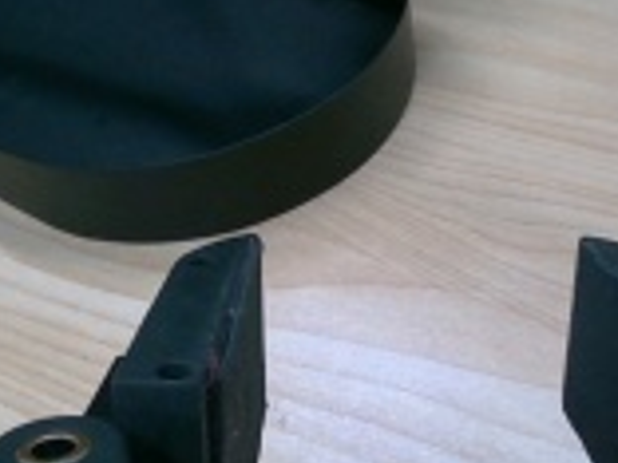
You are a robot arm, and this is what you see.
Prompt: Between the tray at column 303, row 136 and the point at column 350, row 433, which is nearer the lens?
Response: the point at column 350, row 433

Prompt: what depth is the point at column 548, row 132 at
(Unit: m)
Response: approx. 0.262 metres

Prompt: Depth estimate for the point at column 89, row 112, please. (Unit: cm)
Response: approx. 30.4 centimetres

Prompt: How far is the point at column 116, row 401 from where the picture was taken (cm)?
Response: approx. 7.5 centimetres

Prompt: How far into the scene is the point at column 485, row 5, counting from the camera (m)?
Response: approx. 0.315 metres

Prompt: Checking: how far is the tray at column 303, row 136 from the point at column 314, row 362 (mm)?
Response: approx. 64 millimetres

